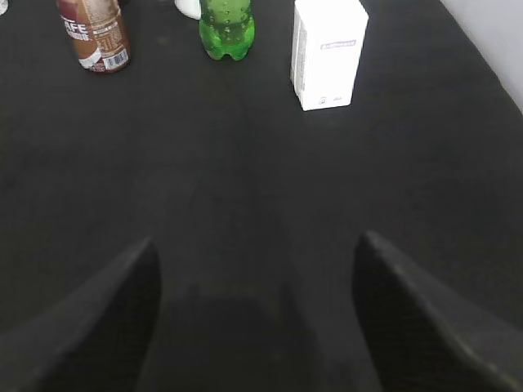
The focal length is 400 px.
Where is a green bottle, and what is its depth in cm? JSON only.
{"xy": [227, 28], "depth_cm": 38.9}
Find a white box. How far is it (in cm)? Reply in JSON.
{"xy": [328, 51], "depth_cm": 32.4}
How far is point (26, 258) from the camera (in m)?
0.29
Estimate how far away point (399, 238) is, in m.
0.29
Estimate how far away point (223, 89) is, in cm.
38.9
